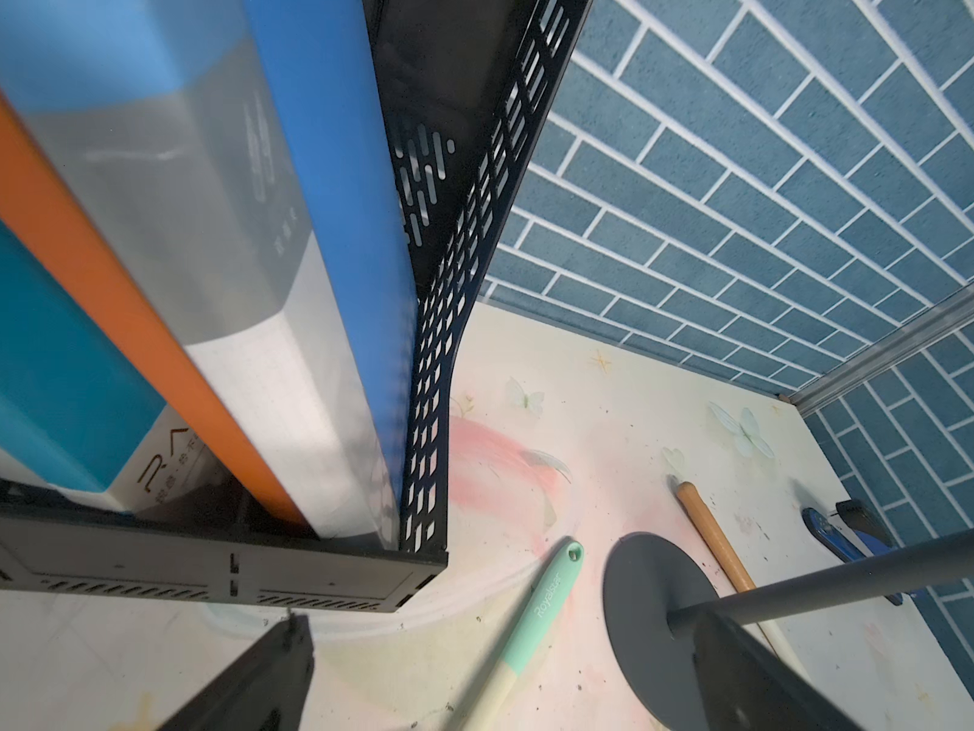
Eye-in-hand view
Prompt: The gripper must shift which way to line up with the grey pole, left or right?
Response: right

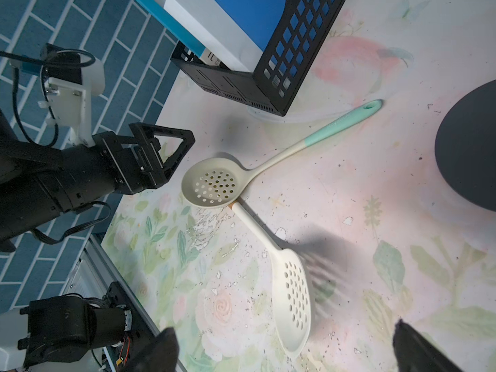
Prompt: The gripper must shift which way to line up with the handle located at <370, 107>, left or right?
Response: right

